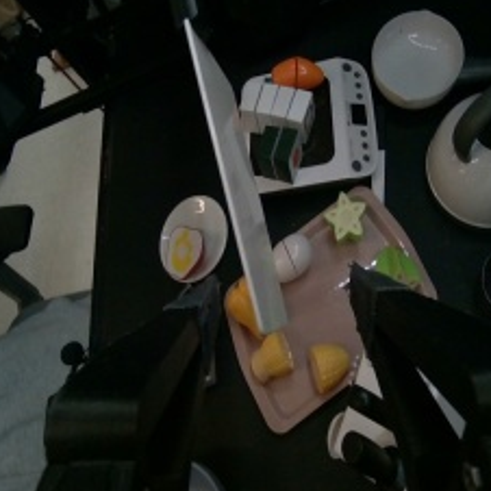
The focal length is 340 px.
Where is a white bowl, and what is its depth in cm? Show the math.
Position in the image: (418, 57)
Edge pixels: (375, 39), (456, 80)
Apparent size = √((456 − 375)² + (80 − 39)²) = 91 px
True size ≈ 11.3 cm
Depth = focal length × true size / apparent size = 340 × 11.3 / 91 = 42.2 cm
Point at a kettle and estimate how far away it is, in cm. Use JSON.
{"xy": [487, 155], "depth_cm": 34.9}
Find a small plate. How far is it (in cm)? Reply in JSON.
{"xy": [203, 216], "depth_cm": 47.9}
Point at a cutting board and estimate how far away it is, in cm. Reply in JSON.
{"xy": [318, 296], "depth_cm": 40.7}
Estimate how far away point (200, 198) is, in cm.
48.7
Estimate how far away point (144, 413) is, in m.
0.075
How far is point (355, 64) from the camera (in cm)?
47.9
